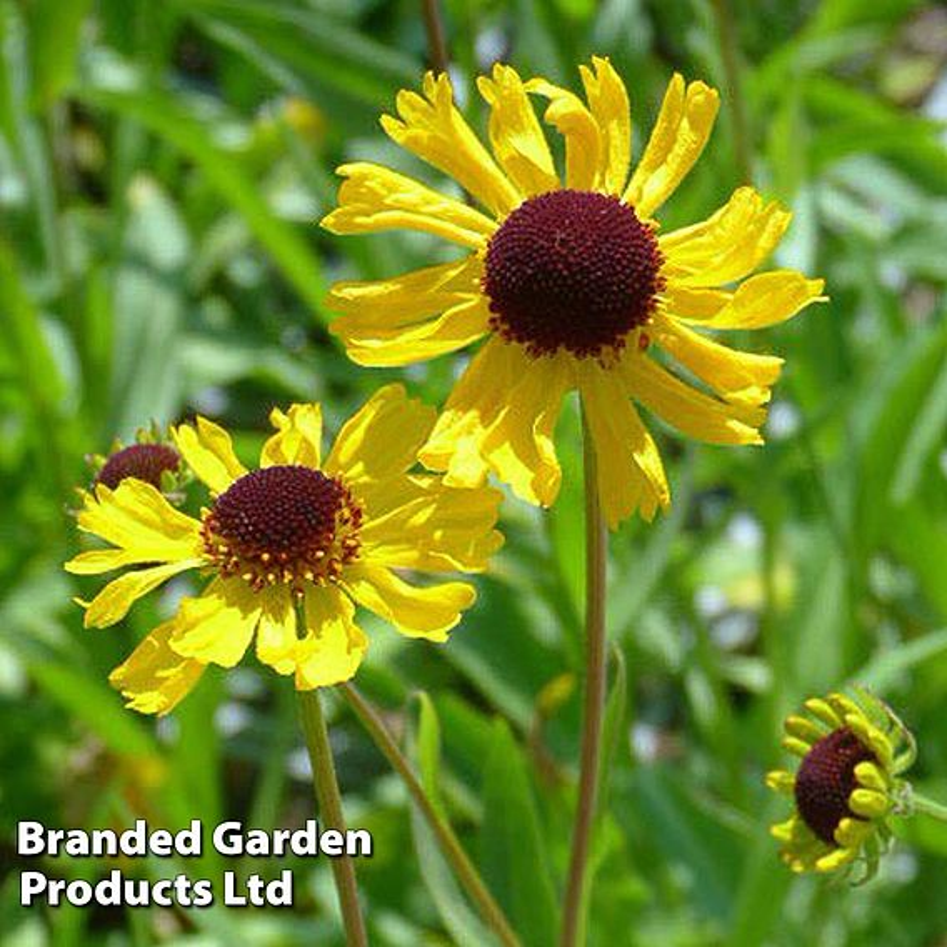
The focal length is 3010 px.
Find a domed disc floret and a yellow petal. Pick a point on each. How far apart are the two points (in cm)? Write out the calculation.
Domed disc floret: pixel (572, 274), depth ≈ 27.8 cm
Yellow petal: pixel (402, 207), depth ≈ 28.6 cm
Gap in the image plane ≈ 1.7 cm
Depth gap = 28.6 - 27.8 = 0.8 cm
Straight-line distance = sqrt(gap in the image plane^2 + depth gap^2) = sqrt(1.7^2 + 0.8^2) = 1.9 cm
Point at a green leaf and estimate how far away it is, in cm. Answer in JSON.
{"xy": [219, 175], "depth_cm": 47.5}
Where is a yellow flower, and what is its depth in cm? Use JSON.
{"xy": [567, 284], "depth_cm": 27.9}
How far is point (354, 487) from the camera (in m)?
0.289
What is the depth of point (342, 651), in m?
0.269
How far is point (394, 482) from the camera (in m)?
0.288
